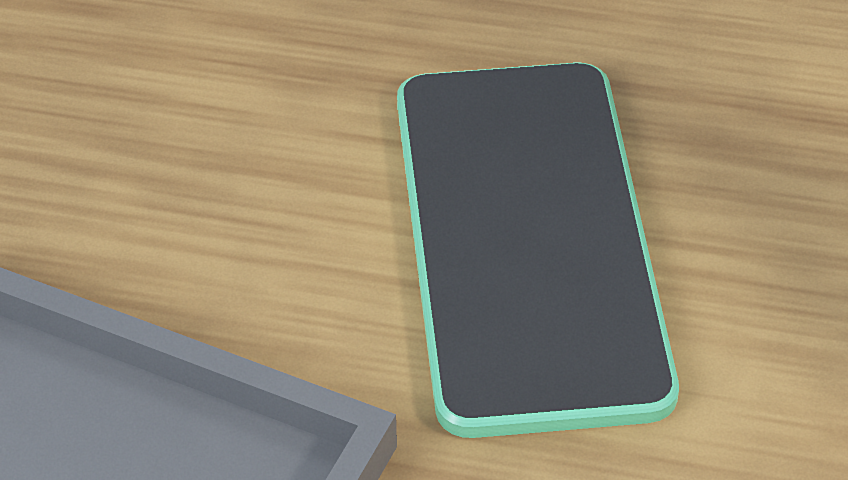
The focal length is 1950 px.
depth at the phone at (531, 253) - 579 millimetres.
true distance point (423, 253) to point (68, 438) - 117 millimetres.
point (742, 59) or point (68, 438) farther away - Point (742, 59).
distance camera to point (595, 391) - 544 millimetres.
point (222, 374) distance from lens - 541 millimetres.
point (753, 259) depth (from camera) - 587 millimetres.
